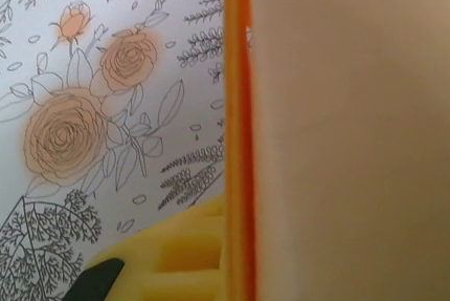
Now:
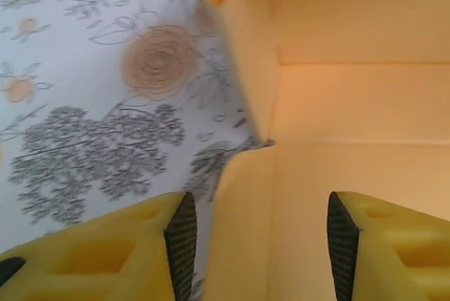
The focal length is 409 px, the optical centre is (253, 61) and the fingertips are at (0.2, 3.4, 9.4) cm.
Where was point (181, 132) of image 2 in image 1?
[97, 224]
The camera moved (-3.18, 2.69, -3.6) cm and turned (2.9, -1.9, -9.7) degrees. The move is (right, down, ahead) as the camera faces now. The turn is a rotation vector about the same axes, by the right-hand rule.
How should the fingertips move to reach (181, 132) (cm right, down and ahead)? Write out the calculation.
Same point in image 1: (97, 224)
Lens distortion: small
Corrected for the turn = (97, 224) rotated by (-2.9, 1.9, 9.7) degrees = (82, 218)
Parallax in x = 82 - 181 = -99 px
Pixels from centre = 82 - 253 = -171 px
Depth = (focal length * move right - pixels from centre * move ahead) / parallax = (409 * (-3.18) - (-171) * (-3.6)) / (-99) = (-1300.62 - 615.6) / (-99) = -1916.22 / (-99) = 19.4 cm
Right of the camera = (x - centre x) * depth / focal length = (181 - 253) * 19.4 / 409 = -3.4 cm
Down from the camera = (y - centre y) * depth / focal length = (132 - 61) * 19.4 / 409 = 3.4 cm
From the fingertips = (right, down, depth) - fingertips = (-3.4, 3.4, 19.4) - (0.2, 3.4, 9.4) = (-3.6, 0.0, 10.0) cm
Would closing now pinch that exact spot? no
